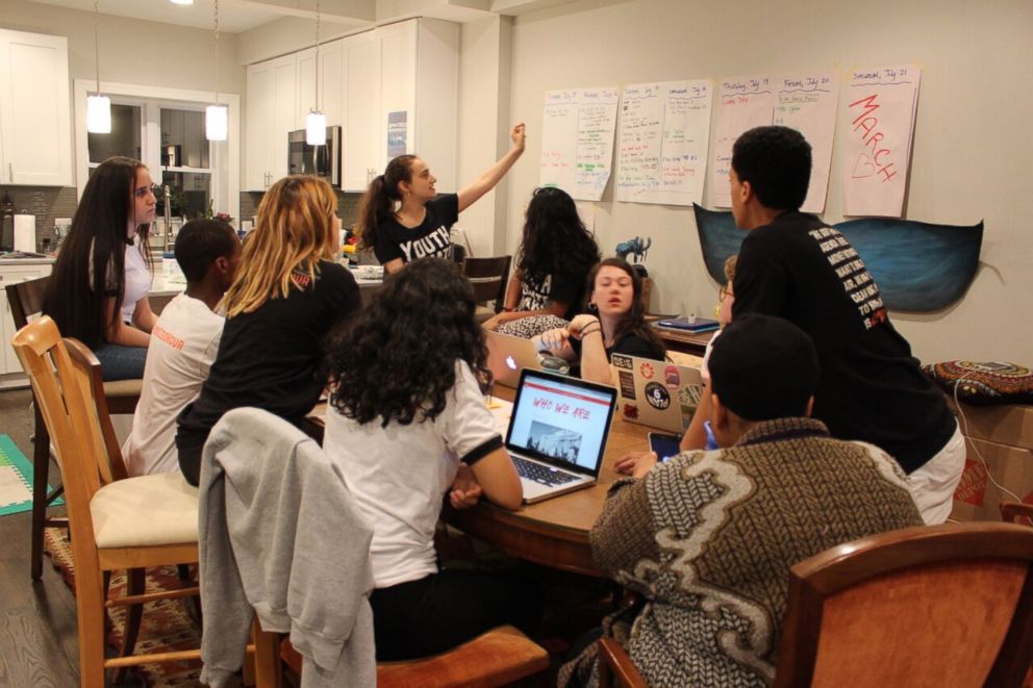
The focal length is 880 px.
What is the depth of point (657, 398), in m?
2.32
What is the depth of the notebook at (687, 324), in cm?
421.5
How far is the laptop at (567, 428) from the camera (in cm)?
200.8
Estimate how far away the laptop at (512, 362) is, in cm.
277.7
